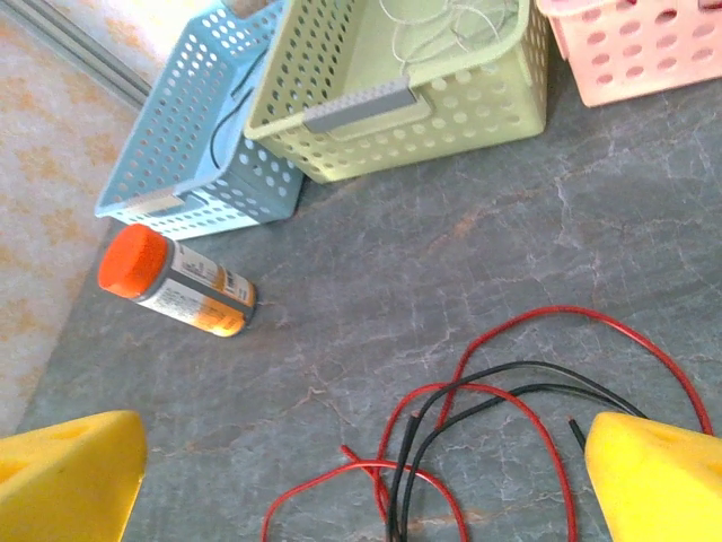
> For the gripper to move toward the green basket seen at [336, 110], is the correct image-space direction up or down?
Up.
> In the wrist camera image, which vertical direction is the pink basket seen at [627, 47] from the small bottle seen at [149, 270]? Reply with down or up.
Up.
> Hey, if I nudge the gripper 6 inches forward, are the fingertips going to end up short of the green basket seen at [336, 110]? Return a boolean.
True
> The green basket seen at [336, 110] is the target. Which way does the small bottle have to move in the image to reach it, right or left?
Right.
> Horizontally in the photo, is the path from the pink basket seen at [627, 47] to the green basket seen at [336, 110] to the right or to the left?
Left.
